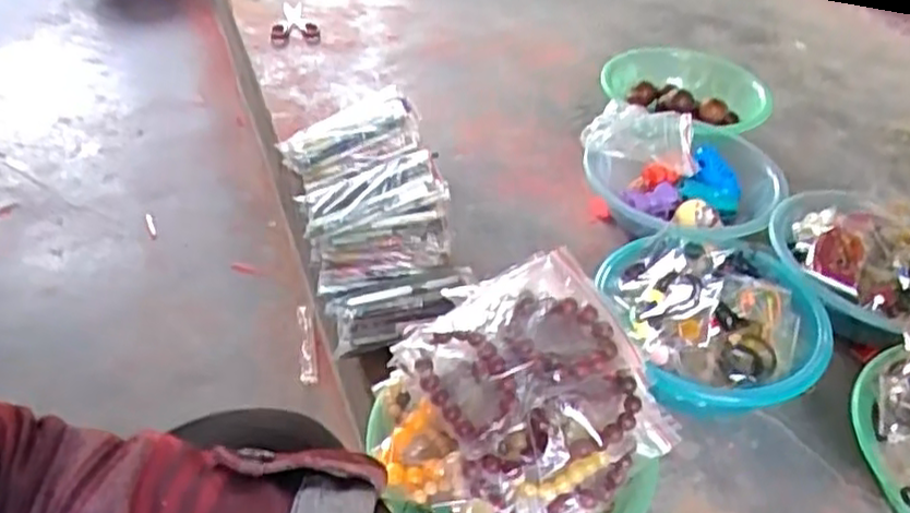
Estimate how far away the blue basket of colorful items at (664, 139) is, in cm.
93.7
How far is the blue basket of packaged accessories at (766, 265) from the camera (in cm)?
75.3
